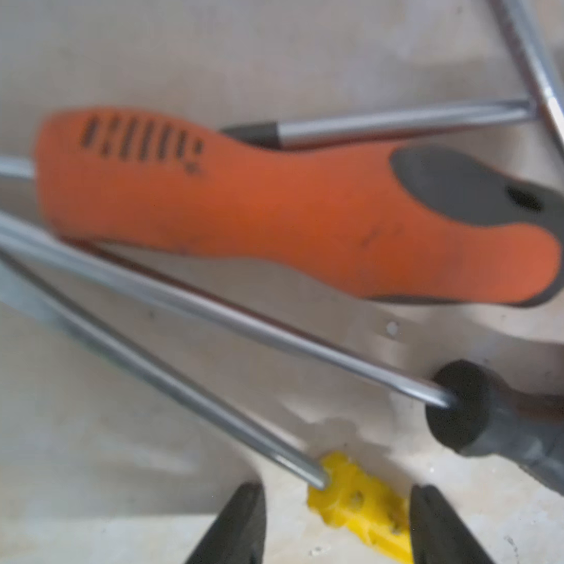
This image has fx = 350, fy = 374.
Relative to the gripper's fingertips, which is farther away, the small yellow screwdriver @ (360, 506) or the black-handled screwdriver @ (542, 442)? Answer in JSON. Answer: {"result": "black-handled screwdriver"}
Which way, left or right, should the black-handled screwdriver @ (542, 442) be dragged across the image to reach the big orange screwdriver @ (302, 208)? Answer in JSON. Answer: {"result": "left"}
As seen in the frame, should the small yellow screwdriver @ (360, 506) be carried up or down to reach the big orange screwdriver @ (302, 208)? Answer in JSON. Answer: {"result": "up"}
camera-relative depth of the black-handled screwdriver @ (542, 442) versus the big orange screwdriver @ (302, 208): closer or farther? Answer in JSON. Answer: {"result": "farther"}
